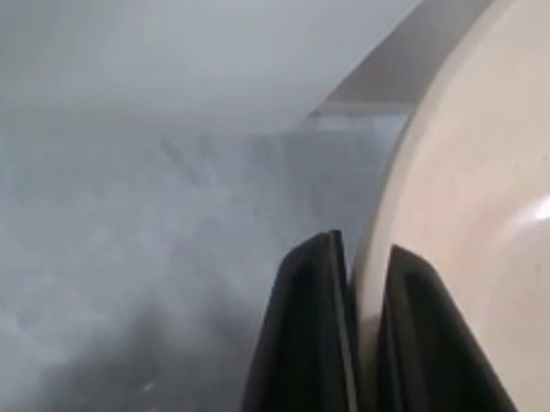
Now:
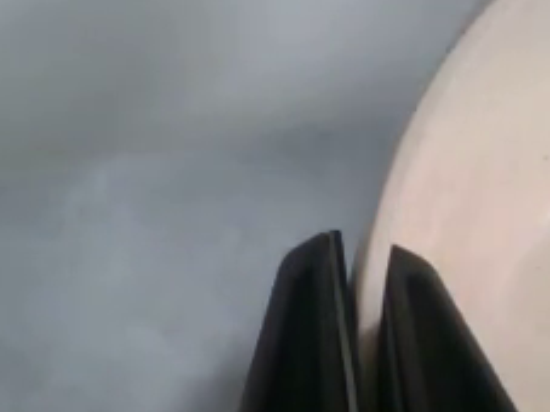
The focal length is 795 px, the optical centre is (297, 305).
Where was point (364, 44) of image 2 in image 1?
[271, 63]
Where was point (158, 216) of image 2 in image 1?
[28, 200]
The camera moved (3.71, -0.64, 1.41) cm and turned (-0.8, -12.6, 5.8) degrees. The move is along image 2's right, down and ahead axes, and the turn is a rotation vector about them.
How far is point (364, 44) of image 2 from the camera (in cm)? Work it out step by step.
In image 1: (271, 63)
Lens distortion: small
Corrected for the turn = (271, 63) rotated by (0.8, 12.6, -5.8) degrees = (422, 42)
Disparity in x = 422 - 364 = 58 px
Pixels from centre = 422 - 297 = 125 px
Depth = (focal length × move right - pixels from centre × move ahead) / disparity = (795 × 3.71 - 125 × 1.41) / 58 = (2949.45 - 176.25) / 58 = 2773.2 / 58 = 47.8 cm
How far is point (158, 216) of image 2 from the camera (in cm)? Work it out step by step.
In image 1: (28, 200)
Lens distortion: small
Corrected for the turn = (28, 200) rotated by (0.8, 12.6, -5.8) degrees = (202, 212)
Disparity in x = 202 - 158 = 44 px
Pixels from centre = 202 - 297 = -95 px
Depth = (focal length × move right - pixels from centre × move ahead) / disparity = (795 × 3.71 - (-95) × 1.41) / 44 = (2949.45 - (-133.95)) / 44 = 3083.4 / 44 = 70.1 cm
